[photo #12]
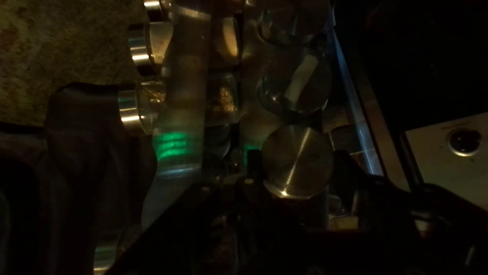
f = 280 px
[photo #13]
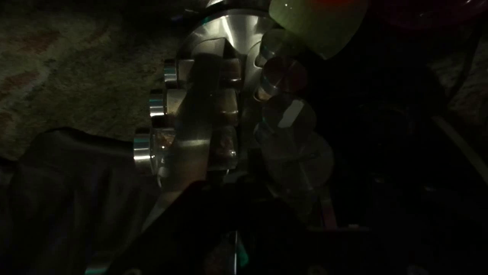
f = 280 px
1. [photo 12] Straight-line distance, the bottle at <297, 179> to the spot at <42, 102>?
Around 538 mm, point to point.
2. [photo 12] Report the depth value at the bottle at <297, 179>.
The camera is 158 mm from the bottle at <297, 179>.
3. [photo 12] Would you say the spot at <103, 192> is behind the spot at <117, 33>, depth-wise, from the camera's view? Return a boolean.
True
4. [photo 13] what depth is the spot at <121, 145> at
Looks like 522 mm.
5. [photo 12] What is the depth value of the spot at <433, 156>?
It's about 207 mm away.
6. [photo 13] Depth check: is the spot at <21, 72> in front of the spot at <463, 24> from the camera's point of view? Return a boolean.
False
